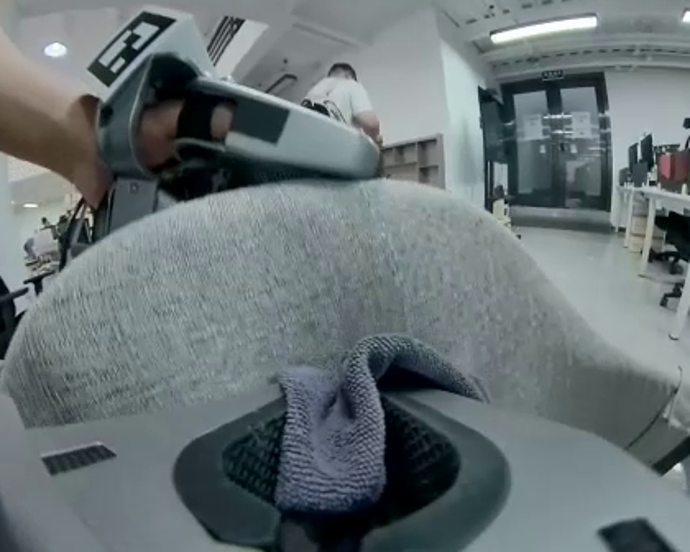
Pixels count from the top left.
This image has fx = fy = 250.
Query: what depth is point (487, 43) at
Round it.
Result: Roughly 2.5 m
Query: Tell me which of point (473, 189) and point (531, 165) sits nearer to the lens.
Result: Point (473, 189)
Query: quick check: point (510, 73) or point (455, 51) closer to cam?
Result: Point (455, 51)
Query: For the log: distance between point (473, 189) and point (455, 51)? Round it.
Result: Roughly 1.8 m
Query: Depth of point (454, 50) from the viewer? Round it.
Result: Roughly 2.2 m
Query: Compute the depth of point (423, 142) in camera coordinates. Round it.
Result: Roughly 2.5 m
Query: Say how far point (510, 73) is from point (454, 50). Round it.
Result: Roughly 1.8 m
